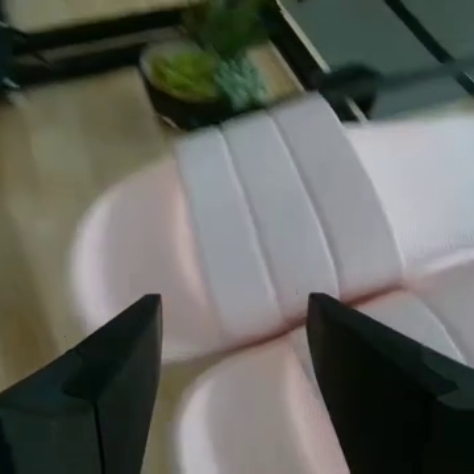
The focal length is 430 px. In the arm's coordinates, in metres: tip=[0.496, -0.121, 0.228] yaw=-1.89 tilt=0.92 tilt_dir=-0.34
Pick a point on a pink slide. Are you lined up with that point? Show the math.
Pink slide: pixel (299, 204)
Going straight down, the gripper lands at: (224, 373)
Offset right in the picture ≈ 0.032 m
Offset up in the picture ≈ 0.068 m
Picture right, in the arm's axes = (cos(yaw), sin(yaw)) = (cos(-1.89), sin(-1.89)) = (-0.314, -0.949)
Picture up, in the arm's axes = (-sin(yaw), cos(yaw)) = (0.949, -0.314)
Move = offset right × picture right + offset up × picture up = 0.032 × (-0.314, -0.949) + 0.068 × (0.949, -0.314) = (0.054, -0.052) m
New position = tip + move = (0.496, -0.121) + (0.054, -0.052) = (0.550, -0.173) m
Length of the move = √(0.054² + (-0.052)²) = 0.075 m
Lined up (within 0.02 m)? 0.075 ≥ 0.02, so no
